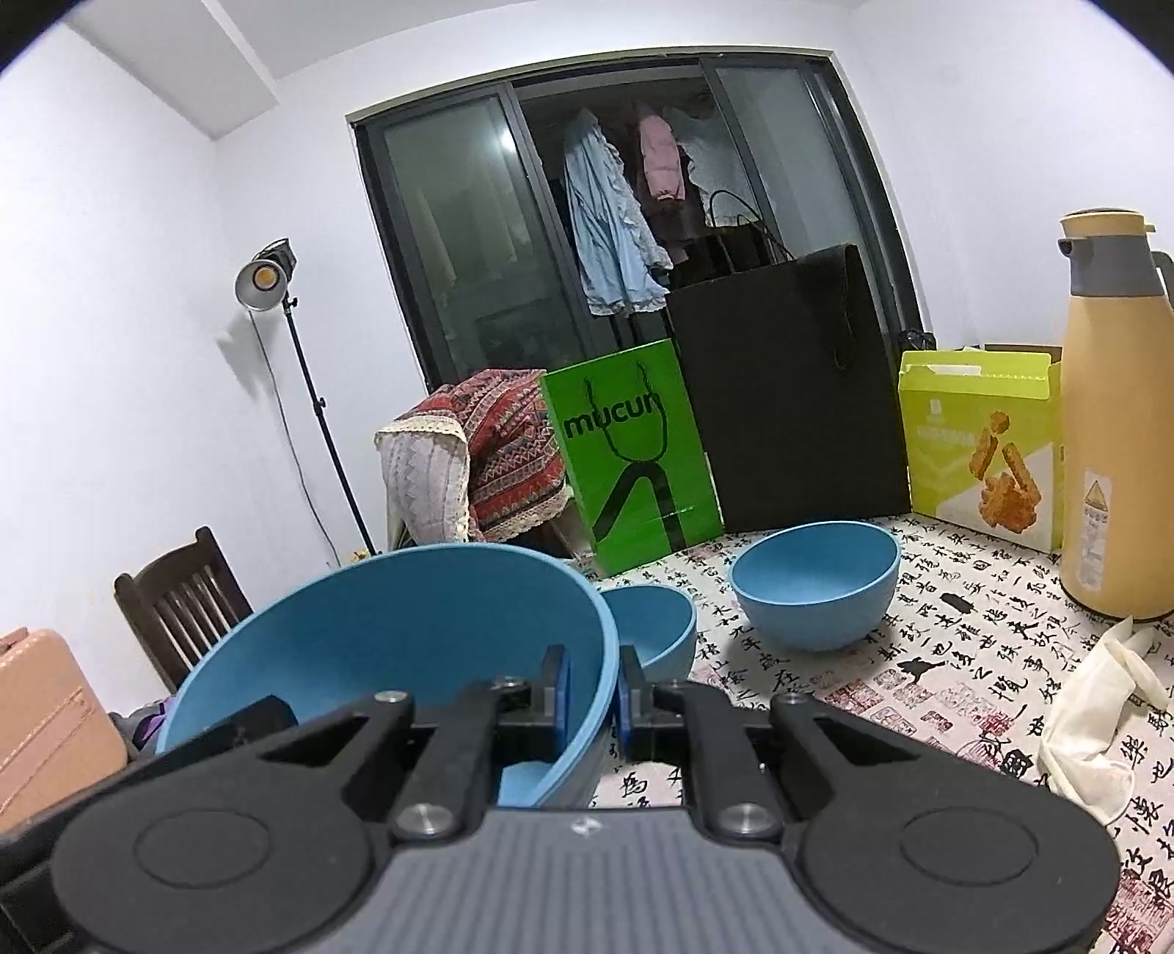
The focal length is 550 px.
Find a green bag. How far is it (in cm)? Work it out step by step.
Pixel: (632, 456)
Endpoints: (604, 357), (662, 556)
Span in the image = sqrt((662 - 604)^2 + (556 - 357)^2) = 207 px
Real span: about 27.6 cm
Depth = focal length * real span / span in the image = 550 * 27.6 / 207 = 73.3 cm
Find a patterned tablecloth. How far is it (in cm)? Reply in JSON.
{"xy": [947, 632], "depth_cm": 38.3}
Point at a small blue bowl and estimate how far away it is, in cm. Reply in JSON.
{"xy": [654, 624], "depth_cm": 48.8}
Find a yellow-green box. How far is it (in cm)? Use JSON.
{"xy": [984, 441], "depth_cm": 45.6}
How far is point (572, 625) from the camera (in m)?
0.167
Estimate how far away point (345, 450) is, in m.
1.855
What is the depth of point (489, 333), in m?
2.103
